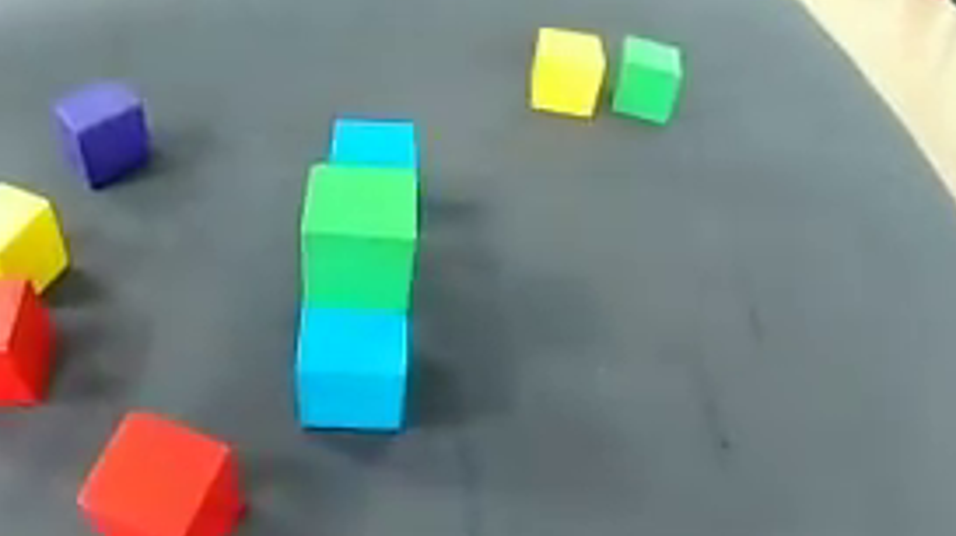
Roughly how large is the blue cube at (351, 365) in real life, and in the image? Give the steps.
Physical size ≈ 3.5 cm
Edge pixels: (351, 310), (351, 429)
Size in the image = 429 - 310 = 119 px
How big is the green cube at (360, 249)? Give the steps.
Physical size ≈ 3.9 cm
Edge pixels: (360, 169), (360, 310)
Size in the image = 310 - 169 = 141 px
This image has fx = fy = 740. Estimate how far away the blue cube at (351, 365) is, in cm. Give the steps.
Distance from the camera = focal length × physical size / size in the image = 740 × 3.5 / 119 = 21.8 cm
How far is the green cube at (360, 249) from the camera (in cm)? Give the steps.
Distance from the camera = focal length × physical size / size in the image = 740 × 3.9 / 141 = 20.5 cm
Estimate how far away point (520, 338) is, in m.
0.248
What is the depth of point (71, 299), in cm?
24.3
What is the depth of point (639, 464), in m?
0.218
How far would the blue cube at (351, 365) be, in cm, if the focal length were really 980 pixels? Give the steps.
Distance from the camera = focal length × physical size / size in the image = 980 × 3.5 / 119 = 28.8 cm
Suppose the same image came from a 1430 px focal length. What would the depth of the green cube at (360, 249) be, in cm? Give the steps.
Distance from the camera = focal length × physical size / size in the image = 1430 × 3.9 / 141 = 39.6 cm
